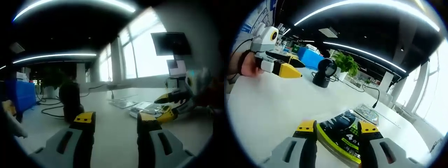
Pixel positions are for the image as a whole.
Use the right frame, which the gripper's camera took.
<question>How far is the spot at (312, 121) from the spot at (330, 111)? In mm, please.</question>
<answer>100mm.</answer>
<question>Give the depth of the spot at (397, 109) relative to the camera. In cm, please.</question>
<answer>152.1cm.</answer>
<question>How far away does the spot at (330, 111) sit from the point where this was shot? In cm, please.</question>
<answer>19.0cm.</answer>
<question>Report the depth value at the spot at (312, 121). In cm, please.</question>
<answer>9.2cm.</answer>
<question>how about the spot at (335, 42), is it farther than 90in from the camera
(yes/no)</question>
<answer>Yes.</answer>
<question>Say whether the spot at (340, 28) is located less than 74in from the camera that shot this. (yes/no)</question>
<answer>No.</answer>
